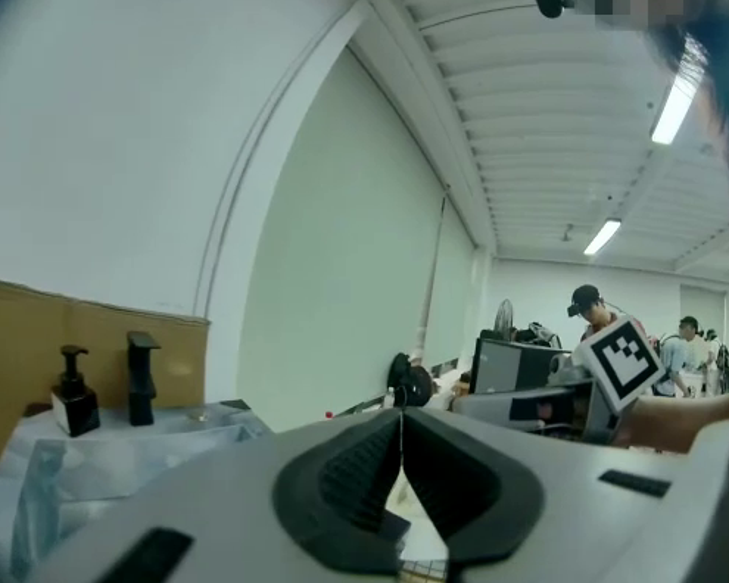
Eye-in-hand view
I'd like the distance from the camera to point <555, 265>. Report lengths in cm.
Approximately 321.8 cm.
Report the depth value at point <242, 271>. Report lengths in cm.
The camera is 55.3 cm from point <242, 271>.
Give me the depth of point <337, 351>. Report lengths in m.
I'd estimate 1.143 m.
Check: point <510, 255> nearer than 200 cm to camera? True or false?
false
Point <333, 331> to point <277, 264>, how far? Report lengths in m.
I get 0.447 m.
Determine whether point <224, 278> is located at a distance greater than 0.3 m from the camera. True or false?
true
